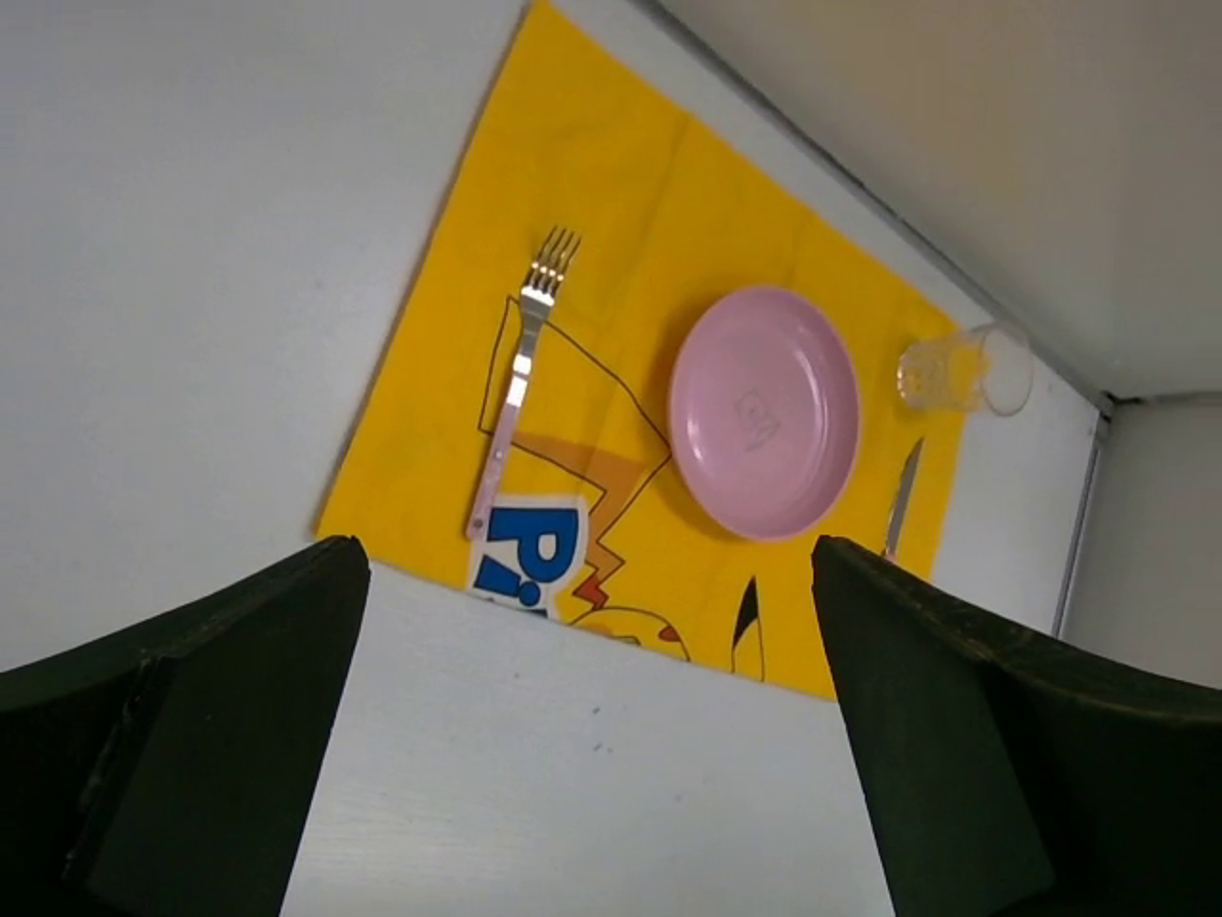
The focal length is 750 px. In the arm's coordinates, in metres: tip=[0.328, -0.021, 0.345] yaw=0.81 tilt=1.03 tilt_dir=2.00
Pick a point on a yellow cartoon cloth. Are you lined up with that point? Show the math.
Yellow cartoon cloth: pixel (600, 545)
Going straight down, the gripper lands at: (307, 515)
Error right in the picture ≈ 0.197 m
Error up in the picture ≈ -0.026 m
Picture right, in the arm's axes = (cos(yaw), sin(yaw)) = (cos(0.81), sin(0.81)) = (0.689, 0.724)
Picture up, in the arm's axes = (-sin(yaw), cos(yaw)) = (-0.724, 0.689)
Move = error right * picture right + error up * picture up = 0.197 * (0.689, 0.724) + (-0.026) * (-0.724, 0.689) = (0.155, 0.125) m
Goal = tip + move = (0.328, -0.021) + (0.155, 0.125) = (0.483, 0.104) m
Length of the move = sqrt(0.155^2 + 0.125^2) = 0.199 m
Lined up (within 0.02 m)? 0.199 >= 0.02, so no
